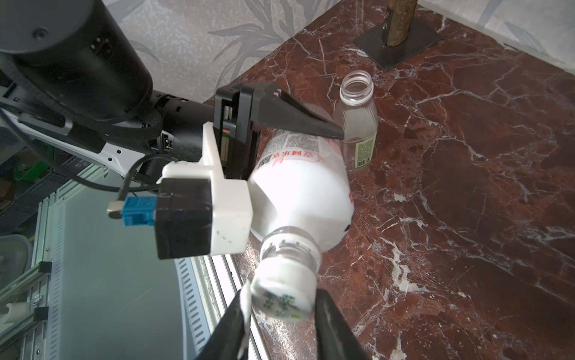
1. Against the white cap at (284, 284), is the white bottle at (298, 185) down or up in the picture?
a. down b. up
b
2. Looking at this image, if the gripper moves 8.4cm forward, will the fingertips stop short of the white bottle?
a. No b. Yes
a
